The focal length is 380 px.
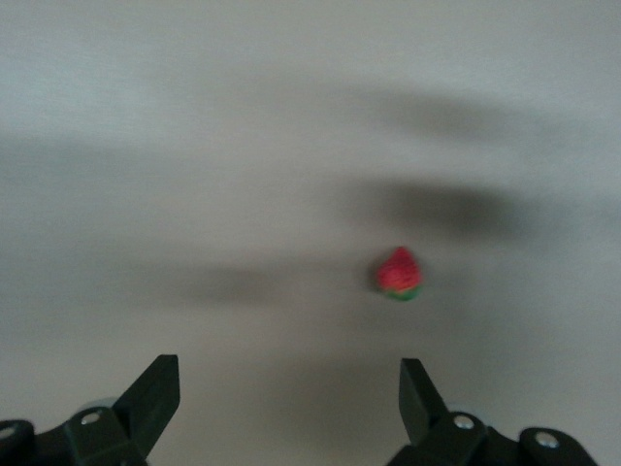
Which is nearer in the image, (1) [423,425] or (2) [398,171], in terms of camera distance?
(1) [423,425]

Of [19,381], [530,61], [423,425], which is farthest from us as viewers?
[19,381]

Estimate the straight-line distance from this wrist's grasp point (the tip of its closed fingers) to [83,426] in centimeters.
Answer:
8.3

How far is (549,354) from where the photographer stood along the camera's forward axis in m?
0.313

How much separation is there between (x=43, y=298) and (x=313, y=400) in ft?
0.713

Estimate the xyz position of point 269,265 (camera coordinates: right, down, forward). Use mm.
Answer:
(-33, 21, 277)

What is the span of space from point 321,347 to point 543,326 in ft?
0.604

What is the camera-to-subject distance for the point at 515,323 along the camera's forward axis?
30.4 centimetres

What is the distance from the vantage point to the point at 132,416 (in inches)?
4.50

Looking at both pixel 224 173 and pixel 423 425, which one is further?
pixel 224 173

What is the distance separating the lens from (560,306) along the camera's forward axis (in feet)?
0.998

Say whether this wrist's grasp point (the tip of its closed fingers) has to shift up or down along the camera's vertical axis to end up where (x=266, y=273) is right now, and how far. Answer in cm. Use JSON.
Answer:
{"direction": "up", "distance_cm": 3.6}

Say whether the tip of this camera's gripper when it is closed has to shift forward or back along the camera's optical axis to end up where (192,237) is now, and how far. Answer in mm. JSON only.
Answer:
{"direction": "forward", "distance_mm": 104}

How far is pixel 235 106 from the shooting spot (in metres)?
0.251

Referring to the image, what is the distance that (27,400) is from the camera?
28.6cm

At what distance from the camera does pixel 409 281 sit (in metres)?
0.272

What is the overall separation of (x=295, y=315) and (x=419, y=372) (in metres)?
0.160

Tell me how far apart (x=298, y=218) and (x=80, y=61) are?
0.173 metres

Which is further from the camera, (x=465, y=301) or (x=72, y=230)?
(x=465, y=301)

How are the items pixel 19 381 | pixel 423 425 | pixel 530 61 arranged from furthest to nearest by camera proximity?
pixel 19 381 > pixel 530 61 > pixel 423 425

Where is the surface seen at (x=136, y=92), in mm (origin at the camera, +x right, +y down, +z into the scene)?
(-116, -95, 245)

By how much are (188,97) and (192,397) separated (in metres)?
0.224

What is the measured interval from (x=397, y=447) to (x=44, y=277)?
0.309 metres

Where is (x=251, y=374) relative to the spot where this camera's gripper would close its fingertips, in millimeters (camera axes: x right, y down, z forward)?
(-38, 45, 131)

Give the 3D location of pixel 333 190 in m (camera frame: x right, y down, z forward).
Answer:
(0.014, -0.033, 0.268)

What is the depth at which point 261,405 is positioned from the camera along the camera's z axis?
0.989 ft

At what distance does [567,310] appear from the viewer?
1.002 feet
